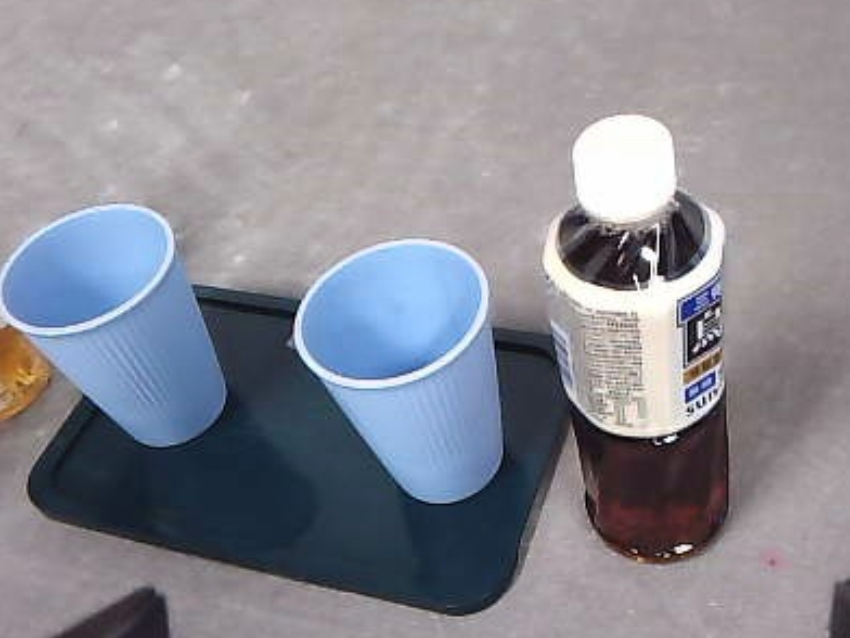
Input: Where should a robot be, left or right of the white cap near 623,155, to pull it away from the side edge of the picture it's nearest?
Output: left
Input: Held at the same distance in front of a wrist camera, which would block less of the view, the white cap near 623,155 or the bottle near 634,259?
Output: the white cap
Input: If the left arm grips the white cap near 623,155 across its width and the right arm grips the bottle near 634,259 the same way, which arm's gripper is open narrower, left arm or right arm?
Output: left arm
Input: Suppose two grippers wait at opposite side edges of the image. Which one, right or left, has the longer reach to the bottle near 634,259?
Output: left
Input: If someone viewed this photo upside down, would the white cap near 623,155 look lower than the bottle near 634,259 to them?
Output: yes
